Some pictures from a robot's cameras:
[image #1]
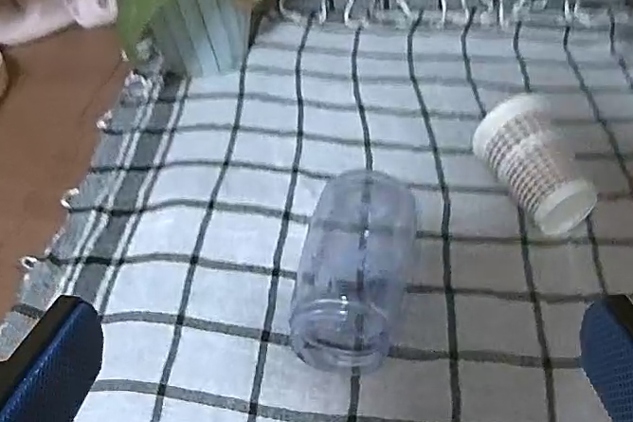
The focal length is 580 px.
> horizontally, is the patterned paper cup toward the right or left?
right
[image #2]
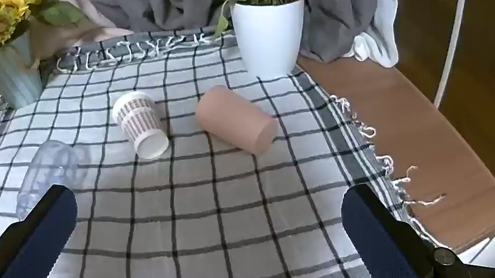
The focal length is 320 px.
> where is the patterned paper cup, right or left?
left
